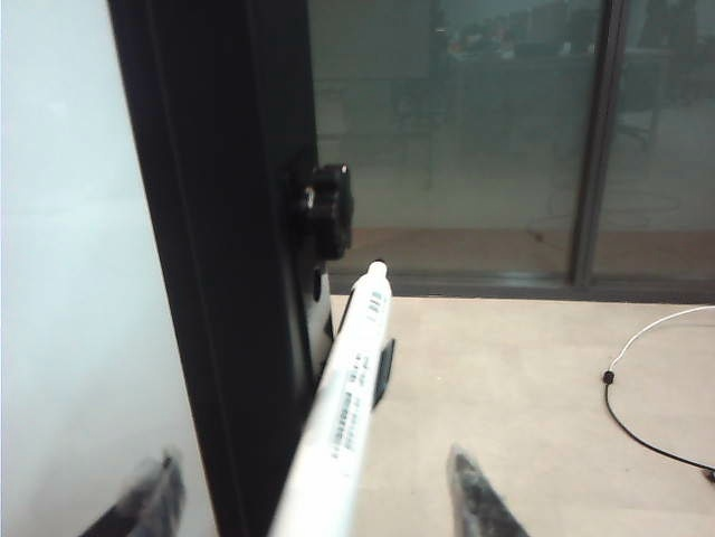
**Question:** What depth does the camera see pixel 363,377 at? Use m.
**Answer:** 0.14 m

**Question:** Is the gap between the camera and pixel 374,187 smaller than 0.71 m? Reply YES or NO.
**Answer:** NO

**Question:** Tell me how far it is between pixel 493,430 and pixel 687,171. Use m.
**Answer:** 1.08 m

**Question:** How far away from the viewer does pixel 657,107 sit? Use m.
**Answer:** 1.56 m

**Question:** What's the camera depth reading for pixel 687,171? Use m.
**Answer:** 1.64 m

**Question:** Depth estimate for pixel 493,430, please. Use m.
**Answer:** 1.26 m

